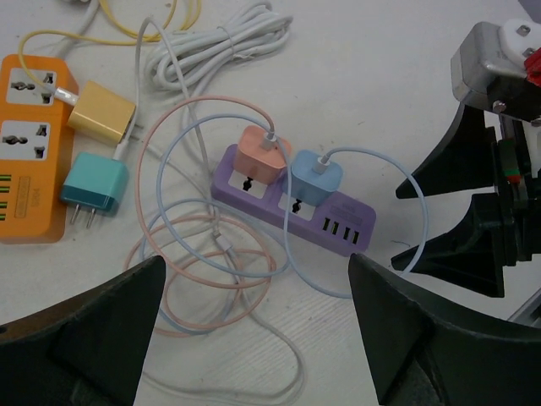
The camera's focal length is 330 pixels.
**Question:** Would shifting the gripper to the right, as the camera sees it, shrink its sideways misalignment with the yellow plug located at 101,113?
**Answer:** no

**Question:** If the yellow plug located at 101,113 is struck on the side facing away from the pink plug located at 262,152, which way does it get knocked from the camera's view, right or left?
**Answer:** right

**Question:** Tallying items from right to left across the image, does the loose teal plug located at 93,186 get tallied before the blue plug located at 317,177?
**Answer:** no

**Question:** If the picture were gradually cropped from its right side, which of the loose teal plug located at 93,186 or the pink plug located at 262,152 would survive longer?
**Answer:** the loose teal plug

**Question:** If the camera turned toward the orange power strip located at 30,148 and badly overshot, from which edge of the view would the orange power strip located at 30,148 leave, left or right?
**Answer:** right

